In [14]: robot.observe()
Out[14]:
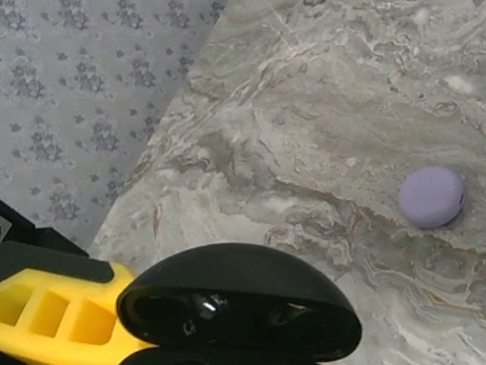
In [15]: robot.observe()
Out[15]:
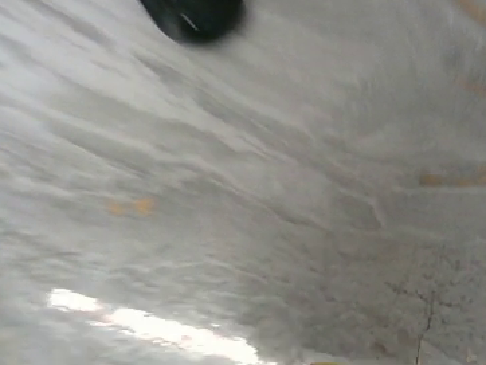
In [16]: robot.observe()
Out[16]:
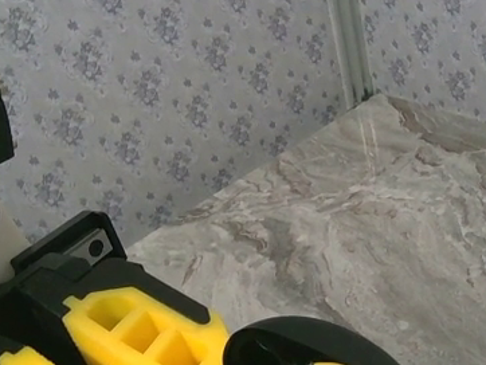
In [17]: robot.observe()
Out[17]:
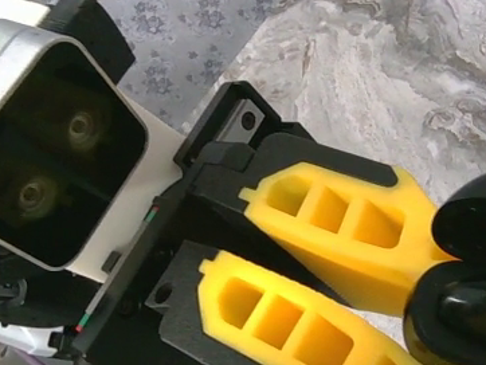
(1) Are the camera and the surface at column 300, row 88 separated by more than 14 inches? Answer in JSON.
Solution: {"answer": true}
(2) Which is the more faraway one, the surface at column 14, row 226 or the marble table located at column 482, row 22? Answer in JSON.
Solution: {"answer": "marble table located at column 482, row 22"}
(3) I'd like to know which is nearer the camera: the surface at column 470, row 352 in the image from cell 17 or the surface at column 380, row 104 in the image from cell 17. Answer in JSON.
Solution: {"answer": "surface at column 470, row 352 in the image from cell 17"}
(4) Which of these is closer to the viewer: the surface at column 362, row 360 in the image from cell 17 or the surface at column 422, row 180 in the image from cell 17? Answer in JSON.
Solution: {"answer": "surface at column 362, row 360 in the image from cell 17"}
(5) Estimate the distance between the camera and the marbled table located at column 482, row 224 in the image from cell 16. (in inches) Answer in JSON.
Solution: {"answer_in": 21.7}
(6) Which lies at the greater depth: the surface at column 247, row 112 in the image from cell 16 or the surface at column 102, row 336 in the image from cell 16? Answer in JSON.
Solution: {"answer": "surface at column 247, row 112 in the image from cell 16"}
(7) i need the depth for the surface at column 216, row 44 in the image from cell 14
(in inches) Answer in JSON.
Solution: {"answer_in": 30.2}
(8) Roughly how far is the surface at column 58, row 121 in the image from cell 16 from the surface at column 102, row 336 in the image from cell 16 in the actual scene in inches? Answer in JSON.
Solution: {"answer_in": 22.9}
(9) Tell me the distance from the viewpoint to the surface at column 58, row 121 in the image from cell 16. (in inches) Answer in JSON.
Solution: {"answer_in": 26.2}
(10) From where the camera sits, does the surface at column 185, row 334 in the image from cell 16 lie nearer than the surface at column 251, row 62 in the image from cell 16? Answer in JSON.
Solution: {"answer": true}
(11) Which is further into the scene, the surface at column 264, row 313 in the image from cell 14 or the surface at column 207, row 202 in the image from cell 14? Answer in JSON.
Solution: {"answer": "surface at column 207, row 202 in the image from cell 14"}
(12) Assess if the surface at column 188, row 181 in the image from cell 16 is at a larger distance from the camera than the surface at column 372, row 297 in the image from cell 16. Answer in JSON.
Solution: {"answer": true}
